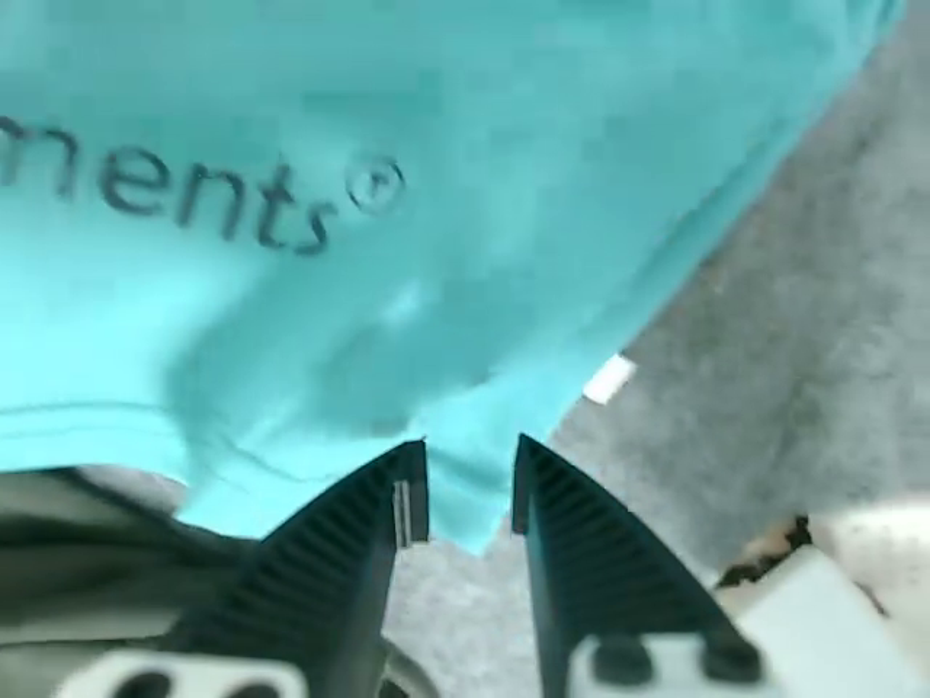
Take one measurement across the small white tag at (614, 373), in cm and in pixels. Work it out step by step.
Real size ≈ 1.5 cm
Edge pixels: (590, 399), (628, 359)
Apparent size = √((628 - 590)² + (399 - 359)²) = 55 px
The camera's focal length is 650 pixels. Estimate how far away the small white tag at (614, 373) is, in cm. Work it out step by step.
Depth = focal length · real size / apparent size = 650 · 1.5 / 55 = 17.7 cm
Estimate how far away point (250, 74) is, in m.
0.123
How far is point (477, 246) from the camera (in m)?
0.150
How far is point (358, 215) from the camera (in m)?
0.140
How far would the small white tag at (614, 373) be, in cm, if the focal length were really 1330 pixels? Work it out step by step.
Depth = focal length · real size / apparent size = 1330 · 1.5 / 55 = 36.3 cm
